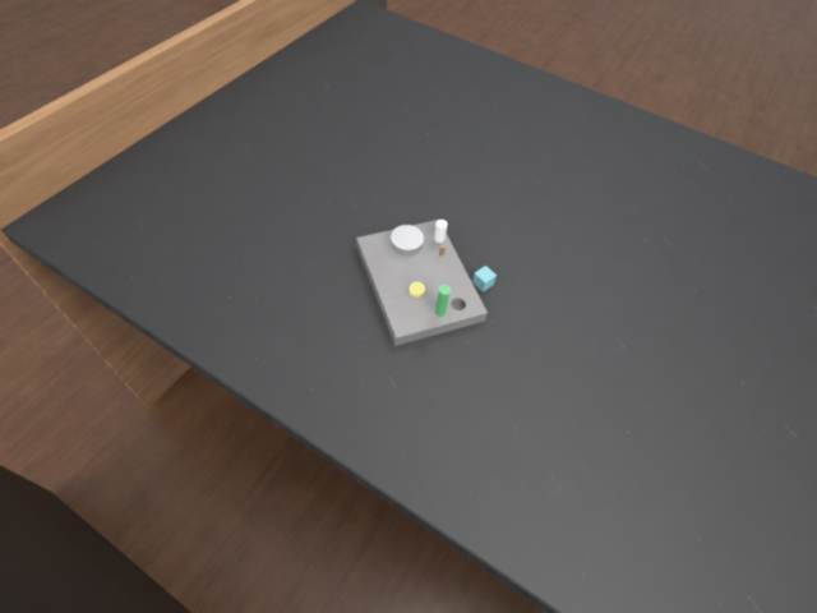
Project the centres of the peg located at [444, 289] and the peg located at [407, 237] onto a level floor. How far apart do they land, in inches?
Approximately 4.7 inches.
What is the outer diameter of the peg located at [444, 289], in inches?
Approximately 0.6 inches.
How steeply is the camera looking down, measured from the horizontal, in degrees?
Approximately 56°.
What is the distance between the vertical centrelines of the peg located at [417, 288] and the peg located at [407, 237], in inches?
Approximately 3.2 inches.
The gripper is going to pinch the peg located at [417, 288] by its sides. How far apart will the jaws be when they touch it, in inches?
Approximately 0.8 inches.
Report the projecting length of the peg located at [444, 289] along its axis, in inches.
Approximately 1.9 inches.
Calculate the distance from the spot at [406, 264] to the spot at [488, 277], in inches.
Approximately 4.4 inches.
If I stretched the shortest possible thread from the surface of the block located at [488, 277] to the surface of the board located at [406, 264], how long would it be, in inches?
Approximately 0.4 inches.
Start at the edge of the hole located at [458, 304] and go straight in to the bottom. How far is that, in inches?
Approximately 0.6 inches.
